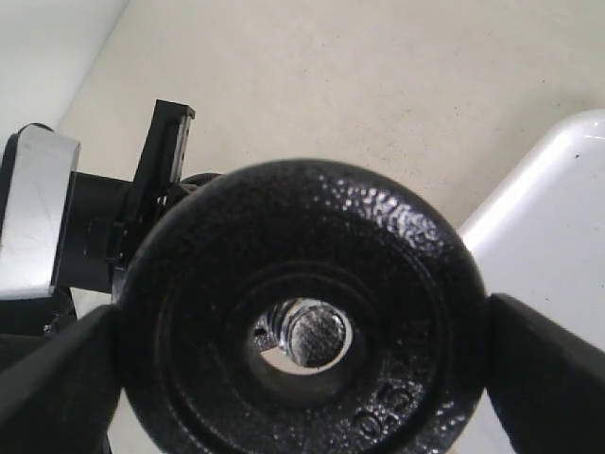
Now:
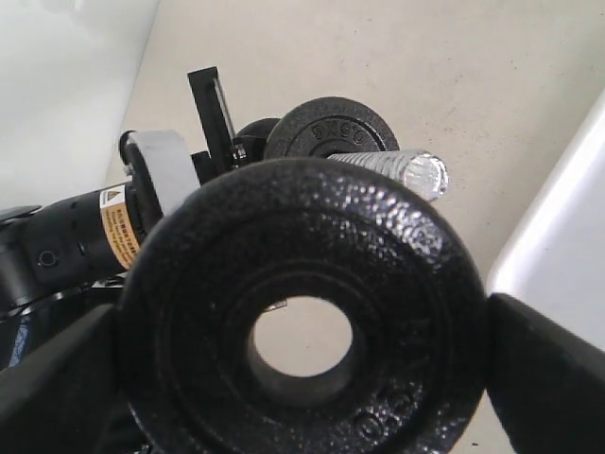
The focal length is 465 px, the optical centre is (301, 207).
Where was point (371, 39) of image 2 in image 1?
[335, 55]
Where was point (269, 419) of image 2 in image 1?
moved
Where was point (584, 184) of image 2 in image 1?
[493, 238]
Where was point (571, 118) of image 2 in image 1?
[495, 173]
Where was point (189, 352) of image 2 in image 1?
moved
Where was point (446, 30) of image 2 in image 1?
[404, 64]
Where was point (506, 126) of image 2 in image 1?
[437, 168]
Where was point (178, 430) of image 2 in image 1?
moved
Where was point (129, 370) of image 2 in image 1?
on the gripper
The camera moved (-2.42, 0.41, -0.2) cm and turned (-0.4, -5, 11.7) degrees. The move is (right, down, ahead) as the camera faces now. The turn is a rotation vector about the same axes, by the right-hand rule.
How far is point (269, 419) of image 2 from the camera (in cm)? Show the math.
Match in image 1: it moved, so can't triangulate
Depth by eye ≈ 11.6 cm
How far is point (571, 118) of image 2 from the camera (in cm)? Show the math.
Match in image 1: (495, 173)
Lens distortion: small
Corrected for the turn = (495, 173) rotated by (0.4, 5, -11.7) degrees = (533, 124)
Shift in x = 533 − 571 = -38 px
Pixels from centre = 533 − 301 = 232 px
Depth = (focal length × move right − pixels from centre × move ahead) ÷ shift = (465 × (-2.42) − 232 × (-0.2)) ÷ (-38) = (-1125.3 − (-46.4)) ÷ (-38) = -1078.9 ÷ (-38) = 28.4 cm
